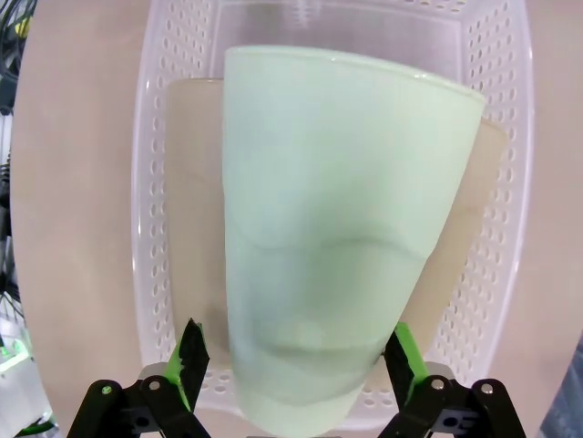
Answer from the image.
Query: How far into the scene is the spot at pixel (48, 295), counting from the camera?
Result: Roughly 10.3in
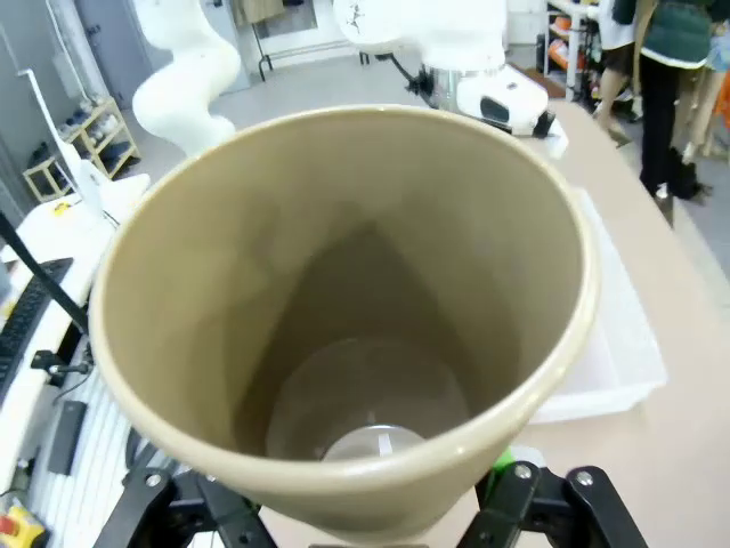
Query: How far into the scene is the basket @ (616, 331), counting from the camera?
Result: Roughly 16.6in
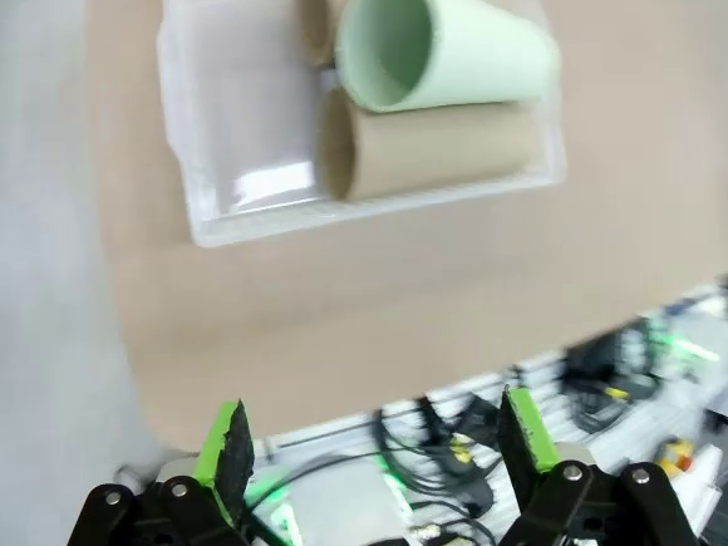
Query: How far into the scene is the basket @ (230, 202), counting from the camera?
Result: Roughly 14.1in
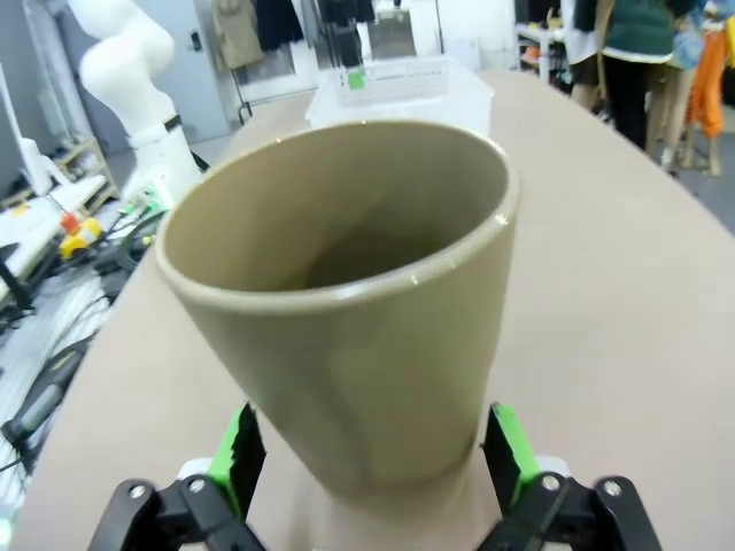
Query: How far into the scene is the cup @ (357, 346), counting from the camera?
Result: Roughly 2.9in
